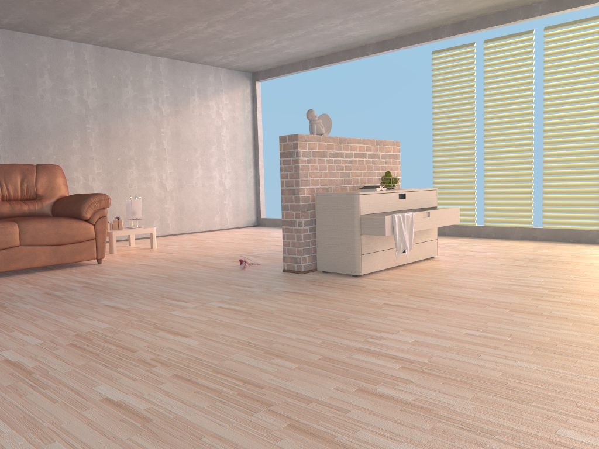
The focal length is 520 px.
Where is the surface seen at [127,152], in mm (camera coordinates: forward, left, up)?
(6801, 2258, 939)

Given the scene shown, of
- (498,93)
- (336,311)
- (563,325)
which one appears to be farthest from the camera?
(498,93)

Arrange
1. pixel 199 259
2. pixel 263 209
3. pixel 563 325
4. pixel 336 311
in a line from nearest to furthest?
pixel 563 325 < pixel 336 311 < pixel 199 259 < pixel 263 209

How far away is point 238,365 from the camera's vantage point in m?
2.00

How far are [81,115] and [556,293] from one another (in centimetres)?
560

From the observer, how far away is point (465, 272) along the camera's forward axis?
3.82 metres

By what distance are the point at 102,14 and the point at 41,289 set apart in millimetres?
3082

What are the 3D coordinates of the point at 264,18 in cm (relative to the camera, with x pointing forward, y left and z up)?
(559, 38, 222)

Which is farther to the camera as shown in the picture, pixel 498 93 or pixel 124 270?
pixel 498 93

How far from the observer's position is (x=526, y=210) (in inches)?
221

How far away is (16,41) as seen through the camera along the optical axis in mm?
5786

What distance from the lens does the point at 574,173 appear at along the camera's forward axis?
5.25 metres

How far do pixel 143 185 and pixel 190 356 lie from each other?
17.2 feet

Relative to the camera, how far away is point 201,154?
25.2 feet

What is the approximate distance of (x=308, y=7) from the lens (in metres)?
5.27

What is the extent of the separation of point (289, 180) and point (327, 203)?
0.35 metres

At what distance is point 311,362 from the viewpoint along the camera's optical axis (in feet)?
6.58

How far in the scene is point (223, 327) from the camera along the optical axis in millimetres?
2539

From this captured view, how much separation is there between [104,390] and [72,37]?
5.48 metres

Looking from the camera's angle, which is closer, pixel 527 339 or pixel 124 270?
pixel 527 339

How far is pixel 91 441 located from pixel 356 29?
5.63 meters

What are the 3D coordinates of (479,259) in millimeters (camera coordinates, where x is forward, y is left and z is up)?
(4405, -1528, -296)

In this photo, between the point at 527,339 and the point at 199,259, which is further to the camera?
the point at 199,259
